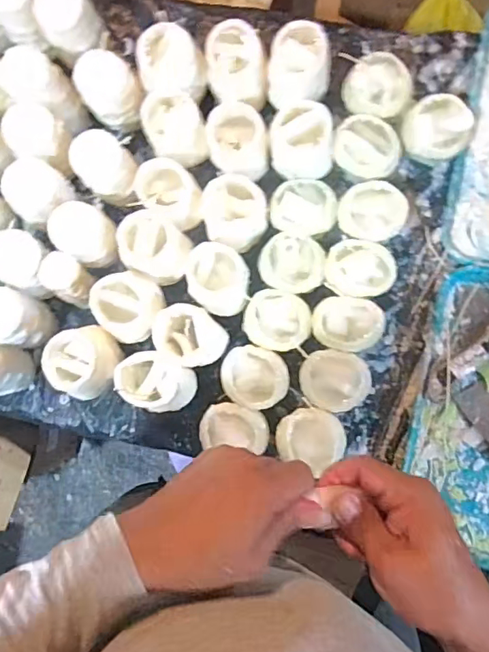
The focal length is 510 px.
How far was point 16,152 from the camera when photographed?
0.594 metres

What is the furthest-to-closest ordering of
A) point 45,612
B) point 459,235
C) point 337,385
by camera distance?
1. point 459,235
2. point 337,385
3. point 45,612

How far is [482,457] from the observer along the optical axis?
23.87 inches

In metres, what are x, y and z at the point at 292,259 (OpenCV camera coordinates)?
(0.057, -0.079, 0.605)

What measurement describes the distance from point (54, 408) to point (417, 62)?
644mm

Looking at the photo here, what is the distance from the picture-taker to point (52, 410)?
657mm

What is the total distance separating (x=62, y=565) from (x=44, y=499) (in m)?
1.136

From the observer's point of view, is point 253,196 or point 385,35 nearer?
point 253,196

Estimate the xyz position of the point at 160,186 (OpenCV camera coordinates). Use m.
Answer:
(-0.099, -0.165, 0.600)

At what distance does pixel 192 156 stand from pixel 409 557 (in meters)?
0.492

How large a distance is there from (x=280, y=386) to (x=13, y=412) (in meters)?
0.355

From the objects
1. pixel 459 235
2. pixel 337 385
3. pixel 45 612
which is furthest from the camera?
pixel 459 235

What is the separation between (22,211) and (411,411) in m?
0.515

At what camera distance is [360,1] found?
1051 millimetres

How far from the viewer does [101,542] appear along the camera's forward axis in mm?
315

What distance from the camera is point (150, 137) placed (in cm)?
59.3

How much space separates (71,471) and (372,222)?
106.3 centimetres

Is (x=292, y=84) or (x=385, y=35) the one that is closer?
(x=292, y=84)

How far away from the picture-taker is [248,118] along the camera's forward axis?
1.879 feet

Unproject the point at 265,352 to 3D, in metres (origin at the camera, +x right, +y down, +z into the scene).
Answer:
(0.025, 0.030, 0.589)

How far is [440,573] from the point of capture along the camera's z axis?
1.027 ft

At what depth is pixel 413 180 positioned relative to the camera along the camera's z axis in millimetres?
648

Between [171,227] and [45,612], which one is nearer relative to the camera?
[45,612]
